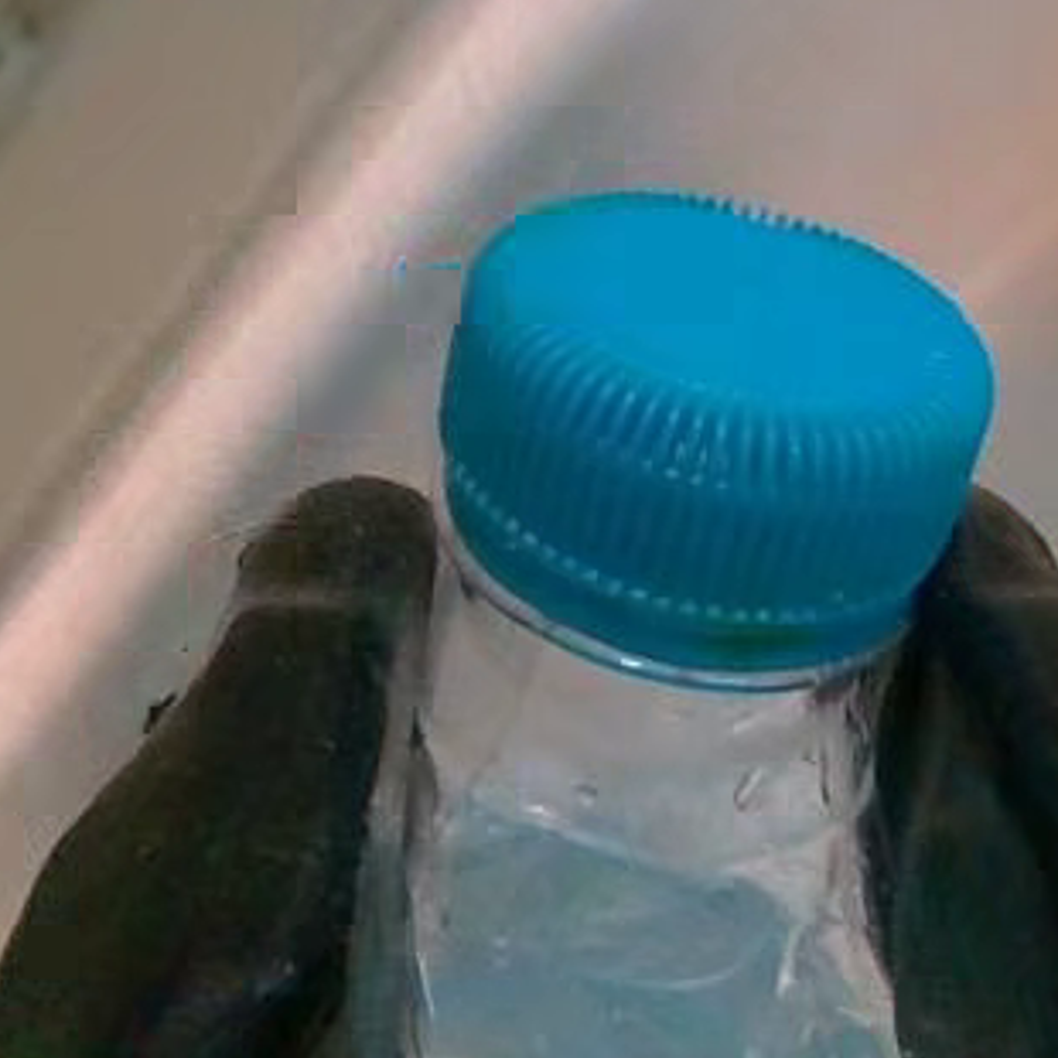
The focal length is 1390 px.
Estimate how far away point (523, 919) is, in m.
0.092
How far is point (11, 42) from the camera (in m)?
0.279
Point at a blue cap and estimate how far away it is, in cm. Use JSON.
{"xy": [715, 411], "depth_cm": 6.8}
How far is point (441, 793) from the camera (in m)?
0.083
